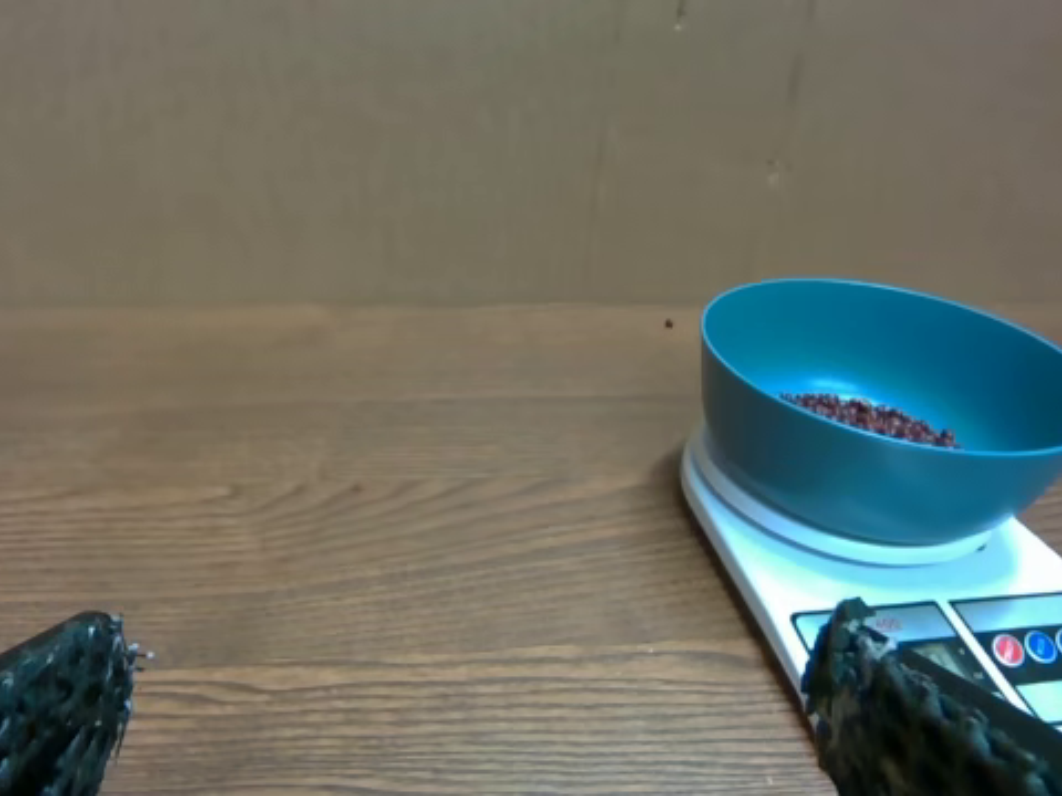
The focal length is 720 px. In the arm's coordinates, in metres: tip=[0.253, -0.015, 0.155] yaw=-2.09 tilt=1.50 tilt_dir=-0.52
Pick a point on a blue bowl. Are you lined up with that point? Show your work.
Blue bowl: pixel (883, 343)
Going straight down, the gripper lands: below the image
Error right in the image: about 0.228 m
Error up in the image: about 0.293 m
Image right, in the arm's axes = (cos(yaw), sin(yaw)) = (cos(-2.09), sin(-2.09)) = (-0.496, -0.868)
Image up, in the arm's axes = (-sin(yaw), cos(yaw)) = (0.868, -0.496)
Move = error right * image right + error up * image up = 0.228 * (-0.496, -0.868) + 0.293 * (0.868, -0.496) = (0.141, -0.343) m
Target = tip + move = (0.253, -0.015) + (0.141, -0.343) = (0.394, -0.358) m
Distance to move = sqrt(0.141^2 + (-0.343)^2) = 0.371 m
Lined up (within 0.02 m)? 0.371 >= 0.02, so no
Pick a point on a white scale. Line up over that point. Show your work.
White scale: pixel (981, 600)
Going straight down, the gripper lands: below the image
Error right in the image: about 0.222 m
Error up in the image: about 0.156 m
Image right, in the arm's axes = (cos(yaw), sin(yaw)) = (cos(-2.09), sin(-2.09)) = (-0.496, -0.868)
Image up, in the arm's axes = (-sin(yaw), cos(yaw)) = (0.868, -0.496)
Move = error right * image right + error up * image up = 0.222 * (-0.496, -0.868) + 0.156 * (0.868, -0.496) = (0.025, -0.270) m
Target = tip + move = (0.253, -0.015) + (0.025, -0.270) = (0.278, -0.285) m
Distance to move = sqrt(0.025^2 + (-0.270)^2) = 0.271 m
Lined up before the move (within 0.02 m)? 0.271 >= 0.02, so no
